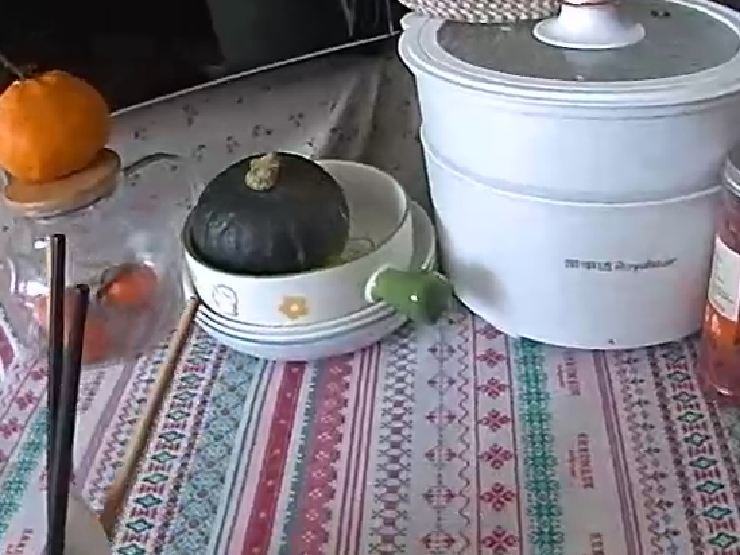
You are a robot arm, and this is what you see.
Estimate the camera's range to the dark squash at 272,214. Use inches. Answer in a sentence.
The dark squash at 272,214 appears at a camera distance of 19.6 in.
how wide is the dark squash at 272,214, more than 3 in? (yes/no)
Yes
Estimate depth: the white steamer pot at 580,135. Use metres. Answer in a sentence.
Looking through the camera, the white steamer pot at 580,135 is about 0.386 m away.
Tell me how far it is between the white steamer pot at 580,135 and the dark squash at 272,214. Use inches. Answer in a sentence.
As the crow flies, the white steamer pot at 580,135 to the dark squash at 272,214 is 7.5 in.
